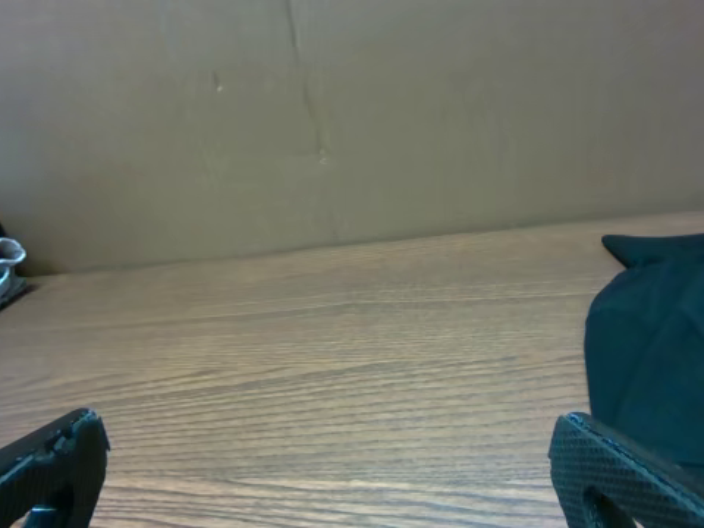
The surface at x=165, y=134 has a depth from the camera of 0.585 m.
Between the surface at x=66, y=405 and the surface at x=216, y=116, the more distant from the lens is the surface at x=216, y=116.
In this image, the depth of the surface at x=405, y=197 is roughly 0.606 m.
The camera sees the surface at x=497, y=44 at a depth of 0.507 m.
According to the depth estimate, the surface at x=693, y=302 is 0.384 m from the camera.
